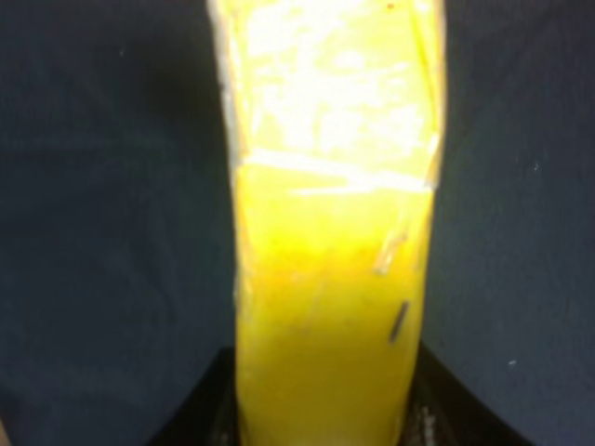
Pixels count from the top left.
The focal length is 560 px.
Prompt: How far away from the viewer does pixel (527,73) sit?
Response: 26.9 centimetres

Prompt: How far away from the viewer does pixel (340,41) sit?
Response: 9.3 centimetres

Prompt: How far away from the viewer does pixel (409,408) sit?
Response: 10.8 centimetres

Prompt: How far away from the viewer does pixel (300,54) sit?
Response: 9.3 centimetres

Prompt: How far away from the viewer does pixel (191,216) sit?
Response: 27.8 centimetres

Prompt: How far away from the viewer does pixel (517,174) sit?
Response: 28.4 centimetres

